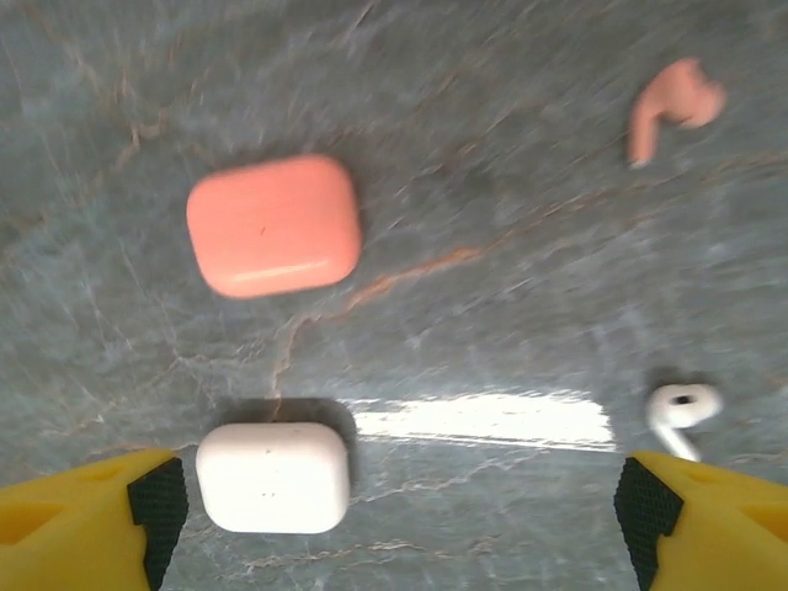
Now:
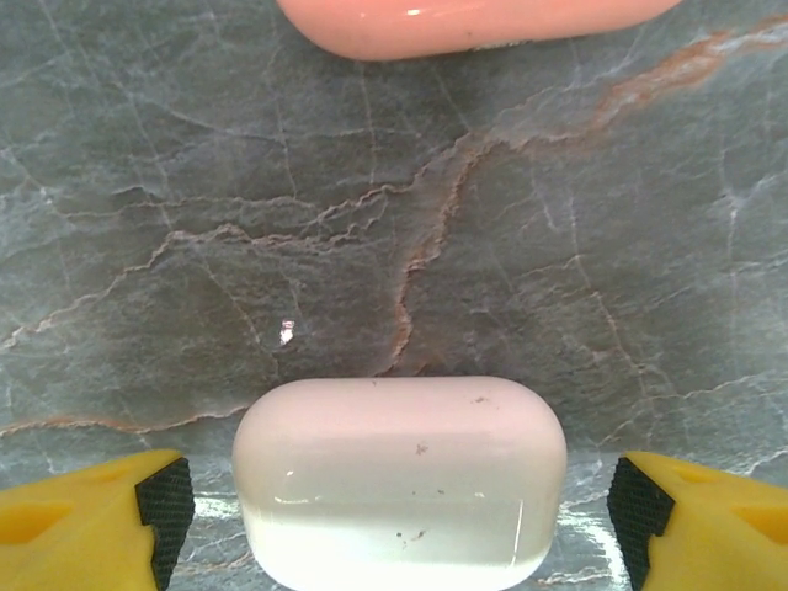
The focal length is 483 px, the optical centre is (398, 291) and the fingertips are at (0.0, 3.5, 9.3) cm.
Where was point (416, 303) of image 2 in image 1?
[282, 388]
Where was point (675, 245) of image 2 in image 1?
[392, 361]
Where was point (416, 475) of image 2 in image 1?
[266, 464]
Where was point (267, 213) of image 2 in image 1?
[216, 349]
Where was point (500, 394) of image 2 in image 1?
[310, 428]
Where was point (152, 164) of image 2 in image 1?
[170, 330]
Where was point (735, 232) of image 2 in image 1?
[419, 354]
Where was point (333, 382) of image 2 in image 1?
[242, 424]
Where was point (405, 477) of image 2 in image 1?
[262, 465]
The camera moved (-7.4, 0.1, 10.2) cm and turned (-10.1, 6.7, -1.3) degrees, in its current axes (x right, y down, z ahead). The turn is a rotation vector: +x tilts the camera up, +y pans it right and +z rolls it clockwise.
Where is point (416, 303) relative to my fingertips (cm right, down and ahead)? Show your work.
In image 1: (282, 388)
Lens distortion: small
Corrected for the turn = (282, 388) rotated by (10.1, -6.7, 1.3) degrees = (222, 300)
Parallax in x = 222 - 416 = -194 px
Pixels from centre = 222 - 398 = -176 px
Depth = (focal length × move right - pixels from centre × move ahead) / parallax = (483 × (-7.4) - (-176) × 10.2) / (-194) = (-3574.2 - (-1795.2)) / (-194) = -1779 / (-194) = 9.2 cm
Right of the camera = (x - centre x) × depth / focal length = (416 - 398) × 9.2 / 483 = 0.3 cm
Down from the camera = (y - centre y) × depth / focal length = (303 - 291) × 9.2 / 483 = 0.2 cm
From the fingertips = (right, down, depth) - fingertips = (0.3, 0.2, 9.2) - (0.0, 3.5, 9.3) = (0.3, -3.3, -0.1) cm
Between the fingers? no
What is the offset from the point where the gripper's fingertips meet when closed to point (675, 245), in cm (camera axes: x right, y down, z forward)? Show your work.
In image 1: (392, 361)
Lens distortion: small
Corrected for the turn = (392, 361) rotated by (10.1, -6.7, 1.3) degrees = (335, 275)
Parallax in x = 335 - 675 = -340 px
Pixels from centre = 335 - 398 = -63 px
Depth = (focal length × move right - pixels from centre × move ahead) / parallax = (483 × (-7.4) - (-63) × 10.2) / (-340) = (-3574.2 - (-642.6)) / (-340) = -2931.6 / (-340) = 8.6 cm
Right of the camera = (x - centre x) × depth / focal length = (675 - 398) × 8.6 / 483 = 4.9 cm
Down from the camera = (y - centre y) × depth / focal length = (245 - 291) × 8.6 / 483 = -0.8 cm
From the fingertips = (right, down, depth) - fingertips = (4.9, -0.8, 8.6) - (0.0, 3.5, 9.3) = (4.9, -4.3, -0.7) cm
Between the fingers? no
